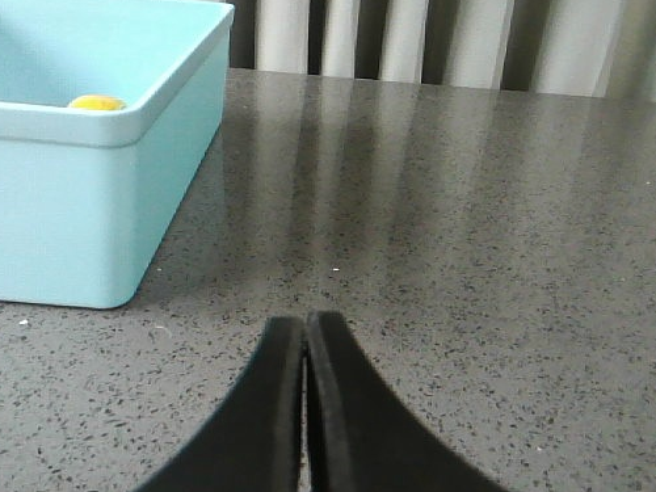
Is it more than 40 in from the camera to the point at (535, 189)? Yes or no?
No
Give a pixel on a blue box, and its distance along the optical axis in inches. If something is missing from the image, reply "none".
(45, 204), 11 in
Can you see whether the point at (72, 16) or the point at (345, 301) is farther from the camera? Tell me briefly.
The point at (72, 16) is the more distant one.
